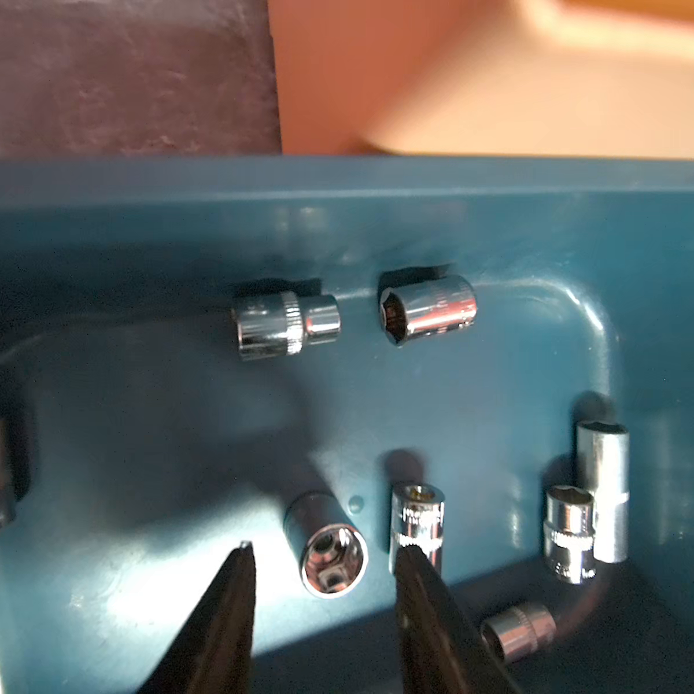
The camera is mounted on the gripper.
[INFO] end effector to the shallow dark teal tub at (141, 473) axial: 2.1cm
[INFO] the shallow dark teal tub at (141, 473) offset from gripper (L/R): 5.2cm to the left
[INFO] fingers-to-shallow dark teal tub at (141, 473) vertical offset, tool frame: 0.7cm up
